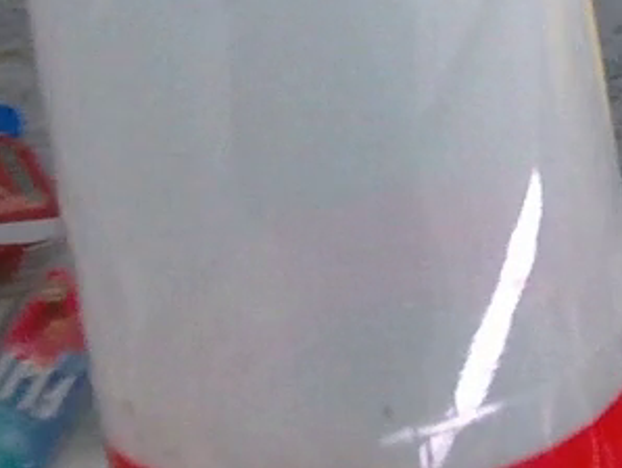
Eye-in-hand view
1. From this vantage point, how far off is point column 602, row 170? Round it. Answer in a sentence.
Point column 602, row 170 sits 6 cm from the camera.
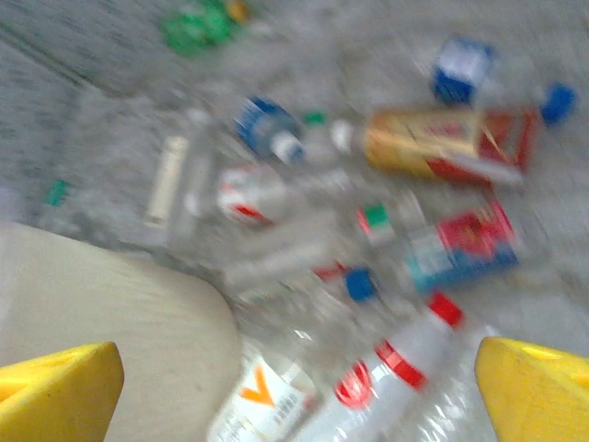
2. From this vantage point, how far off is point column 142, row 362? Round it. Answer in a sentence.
Point column 142, row 362 sits 29 cm from the camera.
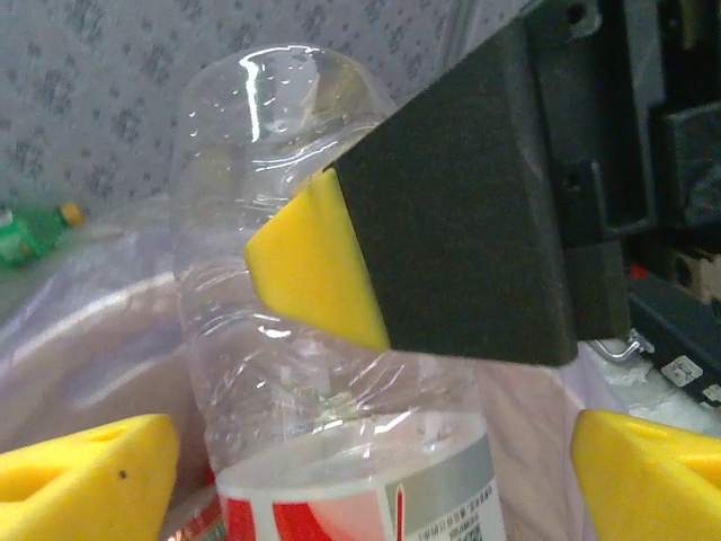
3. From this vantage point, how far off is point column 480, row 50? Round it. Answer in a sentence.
Point column 480, row 50 sits 7 cm from the camera.
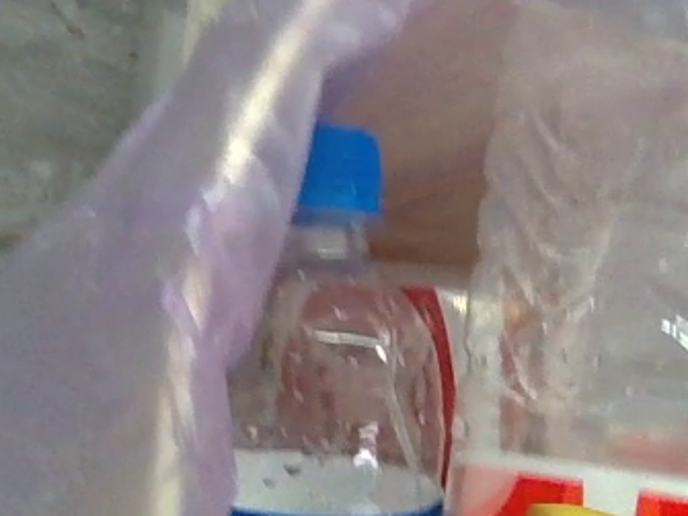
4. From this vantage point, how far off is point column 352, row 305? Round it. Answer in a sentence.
Point column 352, row 305 sits 16 cm from the camera.
